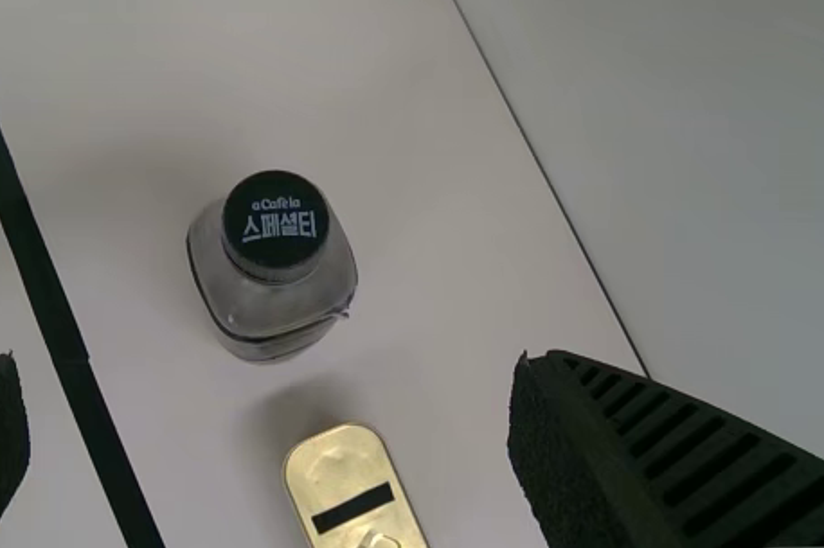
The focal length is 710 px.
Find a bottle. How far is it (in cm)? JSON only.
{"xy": [268, 248], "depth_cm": 25.4}
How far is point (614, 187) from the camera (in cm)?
39.9
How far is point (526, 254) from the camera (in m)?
0.439
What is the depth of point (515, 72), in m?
0.442
